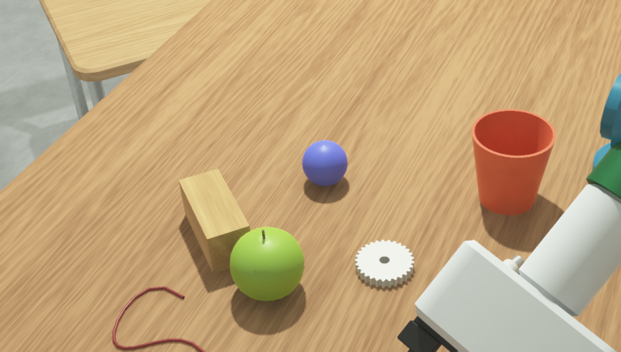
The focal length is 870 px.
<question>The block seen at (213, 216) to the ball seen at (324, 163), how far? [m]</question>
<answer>I get 0.140 m.</answer>
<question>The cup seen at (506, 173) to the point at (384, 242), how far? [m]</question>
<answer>I get 0.138 m.</answer>
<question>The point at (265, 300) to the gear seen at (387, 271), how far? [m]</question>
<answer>I get 0.121 m.</answer>
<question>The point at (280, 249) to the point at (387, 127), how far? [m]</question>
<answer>I get 0.298 m.</answer>
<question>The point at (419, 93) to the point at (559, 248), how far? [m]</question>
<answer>I get 0.551 m.</answer>
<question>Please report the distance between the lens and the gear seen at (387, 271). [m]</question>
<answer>0.834 m, roughly.</answer>
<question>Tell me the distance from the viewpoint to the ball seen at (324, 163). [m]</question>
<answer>Its depth is about 0.922 m.</answer>
